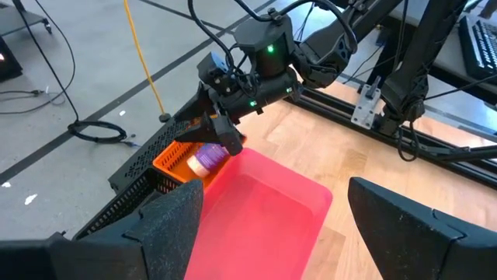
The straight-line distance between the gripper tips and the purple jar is 36 cm.
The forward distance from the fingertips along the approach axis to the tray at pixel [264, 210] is 30 cm.
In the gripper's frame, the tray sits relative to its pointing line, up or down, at 22 cm down.
